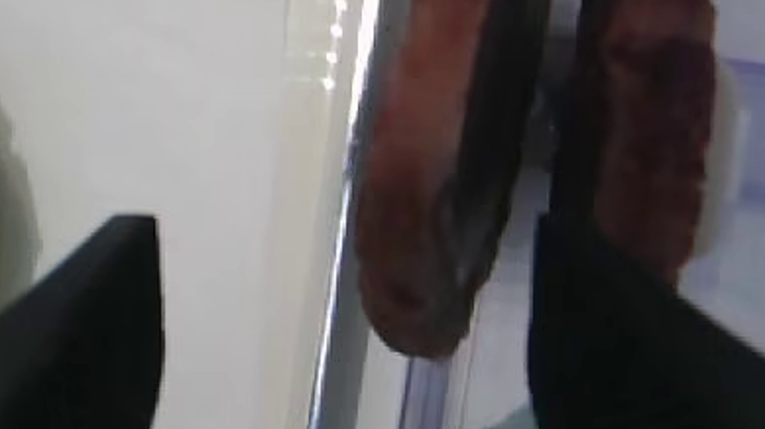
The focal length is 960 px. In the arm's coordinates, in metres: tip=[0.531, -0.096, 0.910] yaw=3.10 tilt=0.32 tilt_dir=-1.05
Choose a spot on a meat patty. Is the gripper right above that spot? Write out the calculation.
Meat patty: at (449, 128)
Where the gripper would land: (382, 264)
Offset right in the image ≈ 0.010 m
Offset up in the image ≈ 0.022 m
Image right, in the arm's axes = (cos(yaw), sin(yaw)) = (cos(3.10), sin(3.10)) = (-0.999, 0.042)
Image up, in the arm's axes = (-sin(yaw), cos(yaw)) = (-0.042, -0.999)
Move = offset right × image right + offset up × image up = 0.010 × (-0.999, 0.042) + 0.022 × (-0.042, -0.999) = (-0.011, -0.022) m
Target = tip + move = (0.531, -0.096) + (-0.011, -0.022) = (0.520, -0.118) m
Distance to move = √((-0.011)² + (-0.022)²) = 0.025 m
Lined up (within 0.02 m)? 0.025 ≥ 0.02, so no
